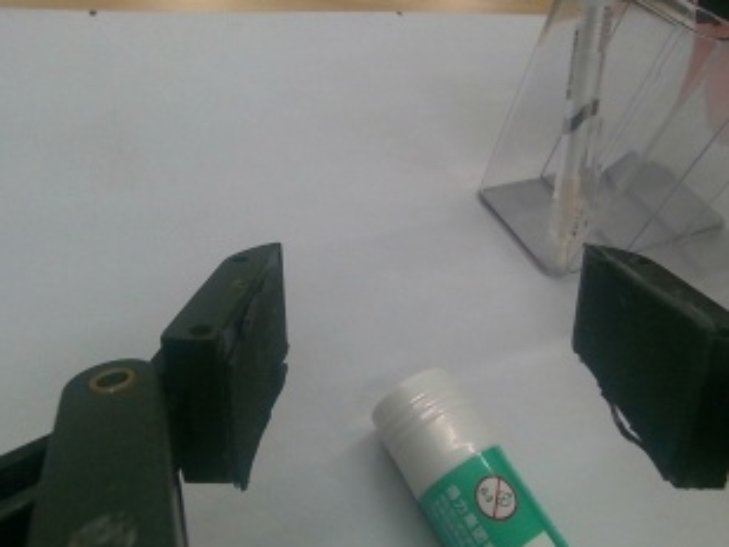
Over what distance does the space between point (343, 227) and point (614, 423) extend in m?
0.12

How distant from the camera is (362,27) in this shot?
350mm

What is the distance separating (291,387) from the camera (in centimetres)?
15.7

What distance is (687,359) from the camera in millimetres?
66

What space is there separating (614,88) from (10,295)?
0.20m

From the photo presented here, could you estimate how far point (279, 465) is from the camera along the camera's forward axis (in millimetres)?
140

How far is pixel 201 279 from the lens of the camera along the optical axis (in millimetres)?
180

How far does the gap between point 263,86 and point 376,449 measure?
20.6 centimetres

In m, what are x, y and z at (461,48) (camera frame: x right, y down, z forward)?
(0.068, -0.157, 0.355)

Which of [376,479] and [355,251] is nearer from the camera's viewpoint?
[376,479]

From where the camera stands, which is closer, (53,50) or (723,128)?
(723,128)

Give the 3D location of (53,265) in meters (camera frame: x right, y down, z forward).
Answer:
(-0.104, -0.003, 0.173)

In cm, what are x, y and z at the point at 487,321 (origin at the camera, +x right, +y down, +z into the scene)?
(4.6, 1.8, 18.9)

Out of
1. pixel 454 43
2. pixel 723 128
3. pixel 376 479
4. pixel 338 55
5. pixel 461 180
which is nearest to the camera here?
pixel 376 479

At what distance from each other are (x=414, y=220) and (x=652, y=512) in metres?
0.14

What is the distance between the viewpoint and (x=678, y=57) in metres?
0.14

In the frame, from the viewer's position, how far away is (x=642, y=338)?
0.244 feet

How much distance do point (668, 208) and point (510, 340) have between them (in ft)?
0.30

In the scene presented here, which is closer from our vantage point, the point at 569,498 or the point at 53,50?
the point at 569,498

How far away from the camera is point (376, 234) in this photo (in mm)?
210

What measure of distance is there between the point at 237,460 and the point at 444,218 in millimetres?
173

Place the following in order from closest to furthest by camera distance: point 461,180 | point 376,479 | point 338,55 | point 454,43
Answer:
point 376,479, point 461,180, point 338,55, point 454,43

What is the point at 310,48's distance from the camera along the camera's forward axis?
315 millimetres
